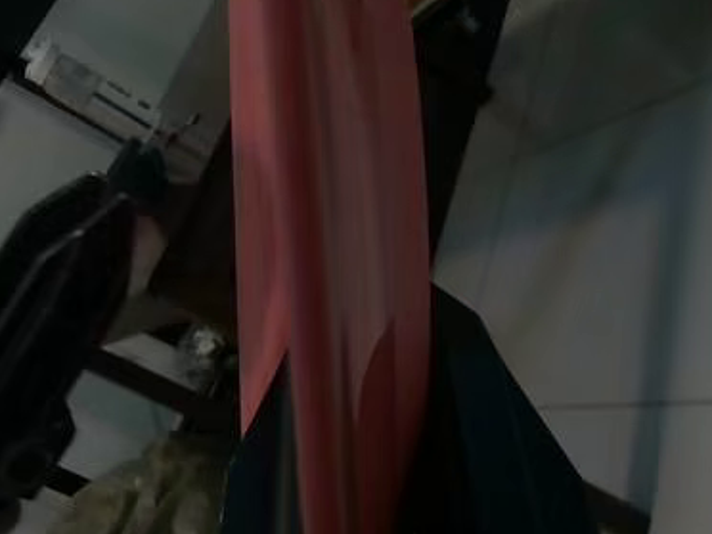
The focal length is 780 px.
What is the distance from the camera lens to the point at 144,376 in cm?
127.2

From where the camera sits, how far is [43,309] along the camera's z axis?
0.744ft

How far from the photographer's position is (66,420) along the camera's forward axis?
247mm

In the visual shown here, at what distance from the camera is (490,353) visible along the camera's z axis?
86mm

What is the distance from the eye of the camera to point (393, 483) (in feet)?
0.241

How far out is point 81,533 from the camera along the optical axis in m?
1.323

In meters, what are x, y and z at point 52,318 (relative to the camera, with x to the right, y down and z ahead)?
(-0.091, 0.015, 0.228)

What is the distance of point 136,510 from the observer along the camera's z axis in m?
1.239

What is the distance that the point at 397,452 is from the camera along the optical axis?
0.244 ft

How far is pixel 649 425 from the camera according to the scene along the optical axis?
39.65 inches

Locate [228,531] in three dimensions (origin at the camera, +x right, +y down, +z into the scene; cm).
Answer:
(-1.2, 2.4, 7.2)

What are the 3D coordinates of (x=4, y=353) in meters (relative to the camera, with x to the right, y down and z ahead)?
(-0.106, 0.026, 0.229)
